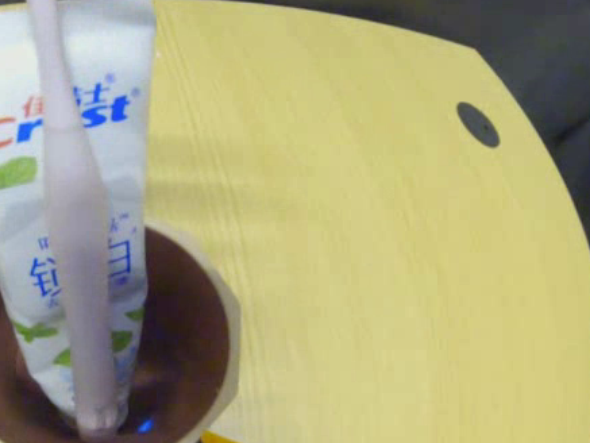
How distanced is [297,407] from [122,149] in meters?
0.177

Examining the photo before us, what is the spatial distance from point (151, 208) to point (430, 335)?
195 millimetres

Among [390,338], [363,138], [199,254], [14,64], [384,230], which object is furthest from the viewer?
[363,138]

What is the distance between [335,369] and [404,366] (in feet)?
0.168

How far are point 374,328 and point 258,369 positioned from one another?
0.259ft

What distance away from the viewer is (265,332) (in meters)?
0.217

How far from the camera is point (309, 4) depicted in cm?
39.1

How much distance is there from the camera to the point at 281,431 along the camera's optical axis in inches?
7.73

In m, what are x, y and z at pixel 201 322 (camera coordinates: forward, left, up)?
(0.124, 0.027, -0.034)

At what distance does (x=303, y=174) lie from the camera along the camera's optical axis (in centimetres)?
28.0

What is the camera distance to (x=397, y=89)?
38.3 cm

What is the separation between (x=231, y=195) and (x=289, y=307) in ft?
0.257

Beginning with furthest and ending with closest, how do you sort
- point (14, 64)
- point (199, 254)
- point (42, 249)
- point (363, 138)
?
point (363, 138)
point (199, 254)
point (42, 249)
point (14, 64)

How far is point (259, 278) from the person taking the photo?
231 millimetres

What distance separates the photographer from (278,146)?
0.285m

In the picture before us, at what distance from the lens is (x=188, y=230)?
22.7 cm

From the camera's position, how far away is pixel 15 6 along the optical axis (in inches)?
10.61

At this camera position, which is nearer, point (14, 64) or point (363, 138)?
point (14, 64)

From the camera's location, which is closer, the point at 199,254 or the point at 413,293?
the point at 199,254

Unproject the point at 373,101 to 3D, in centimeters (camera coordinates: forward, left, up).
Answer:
(35.6, -7.5, 10.9)

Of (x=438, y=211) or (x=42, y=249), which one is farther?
(x=438, y=211)

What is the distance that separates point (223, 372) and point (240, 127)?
206 mm

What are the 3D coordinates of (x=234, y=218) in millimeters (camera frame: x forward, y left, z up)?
(242, 34, 2)
